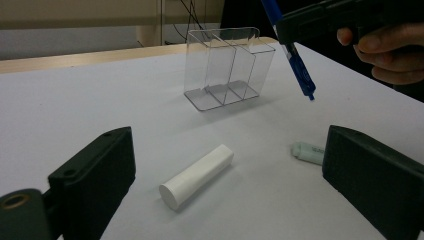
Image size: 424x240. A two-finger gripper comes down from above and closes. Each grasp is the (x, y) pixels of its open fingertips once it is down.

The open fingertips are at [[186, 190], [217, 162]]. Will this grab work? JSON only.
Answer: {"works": false, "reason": "too_narrow"}

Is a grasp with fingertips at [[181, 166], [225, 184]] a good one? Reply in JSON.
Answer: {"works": true}

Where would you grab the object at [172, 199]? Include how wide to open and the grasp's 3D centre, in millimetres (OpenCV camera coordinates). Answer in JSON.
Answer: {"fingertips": [[186, 165], [215, 190]], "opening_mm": 43, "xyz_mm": [-12, 61, 232]}

